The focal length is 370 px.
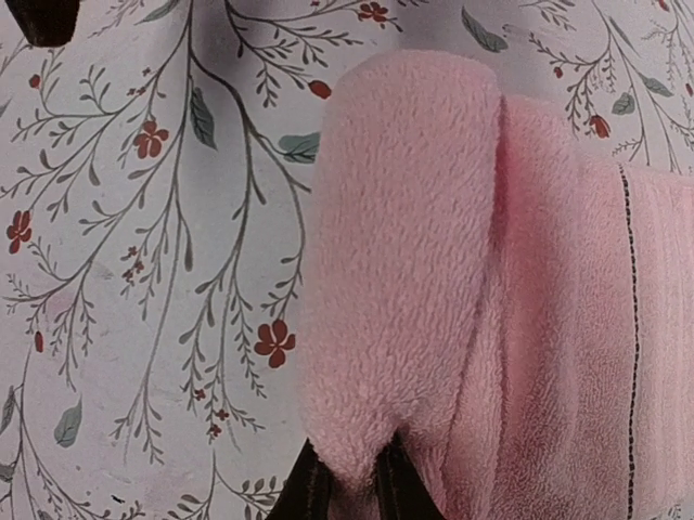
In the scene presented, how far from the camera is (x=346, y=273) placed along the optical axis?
0.080 metres

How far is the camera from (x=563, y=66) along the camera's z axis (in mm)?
134

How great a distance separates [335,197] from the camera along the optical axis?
0.082 metres

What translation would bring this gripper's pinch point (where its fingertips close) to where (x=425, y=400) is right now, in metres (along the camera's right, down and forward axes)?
(0.016, -0.020, -0.015)

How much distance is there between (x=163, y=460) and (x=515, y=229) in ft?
0.456

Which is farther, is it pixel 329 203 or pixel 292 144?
pixel 292 144

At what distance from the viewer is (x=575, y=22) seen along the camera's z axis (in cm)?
13.9

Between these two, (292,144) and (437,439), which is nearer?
(437,439)

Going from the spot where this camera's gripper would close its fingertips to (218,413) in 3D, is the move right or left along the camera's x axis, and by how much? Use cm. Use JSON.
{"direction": "left", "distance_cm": 4.4}

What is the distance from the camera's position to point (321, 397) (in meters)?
0.078

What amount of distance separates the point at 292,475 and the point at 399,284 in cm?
4.8

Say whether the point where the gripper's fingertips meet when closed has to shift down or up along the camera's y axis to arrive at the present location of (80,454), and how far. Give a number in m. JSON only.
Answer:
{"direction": "down", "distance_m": 0.024}

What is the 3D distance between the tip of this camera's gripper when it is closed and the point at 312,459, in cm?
2.0

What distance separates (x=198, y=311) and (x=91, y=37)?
0.145 meters

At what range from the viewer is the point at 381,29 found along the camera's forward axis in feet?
0.428

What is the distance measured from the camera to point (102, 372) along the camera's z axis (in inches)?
4.30

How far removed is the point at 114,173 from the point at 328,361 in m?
0.108

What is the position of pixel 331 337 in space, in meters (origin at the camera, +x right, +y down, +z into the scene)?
(-0.004, 0.017, 0.079)

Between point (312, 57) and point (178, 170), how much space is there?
66 mm

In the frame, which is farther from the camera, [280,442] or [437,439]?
[280,442]

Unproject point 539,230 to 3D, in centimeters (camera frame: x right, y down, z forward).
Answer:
(5.6, -0.8, 9.9)

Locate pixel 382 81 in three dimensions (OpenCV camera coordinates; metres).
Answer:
(0.008, -0.041, 0.080)

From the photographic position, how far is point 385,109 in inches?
3.11

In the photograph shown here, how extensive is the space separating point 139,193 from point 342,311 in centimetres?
9.1

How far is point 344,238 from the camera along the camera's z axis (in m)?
0.081
